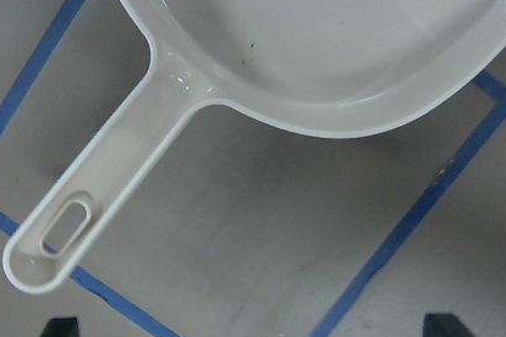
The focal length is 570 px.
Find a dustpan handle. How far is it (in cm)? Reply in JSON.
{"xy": [130, 143], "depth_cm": 27.5}
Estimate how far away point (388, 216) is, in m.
0.34
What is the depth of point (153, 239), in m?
0.36
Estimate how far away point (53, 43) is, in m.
0.34
